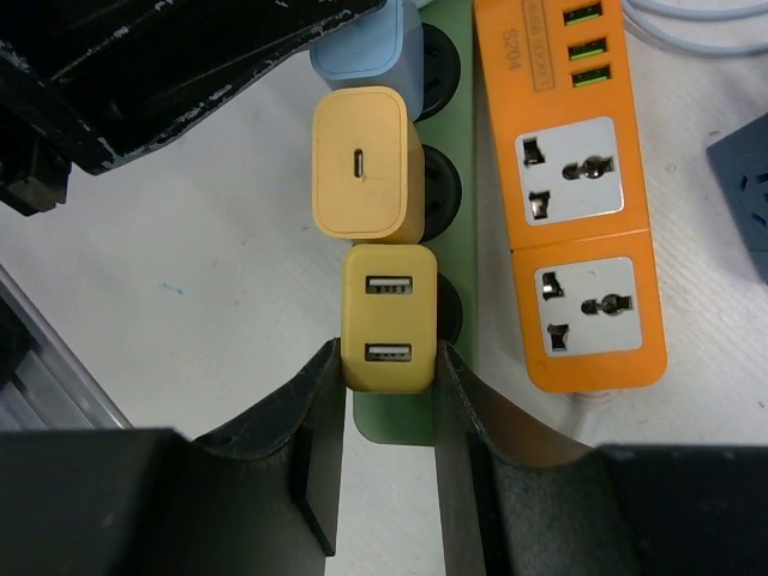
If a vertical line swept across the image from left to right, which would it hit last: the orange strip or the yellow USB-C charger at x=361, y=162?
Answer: The orange strip.
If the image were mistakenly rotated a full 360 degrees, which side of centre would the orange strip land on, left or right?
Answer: Right.
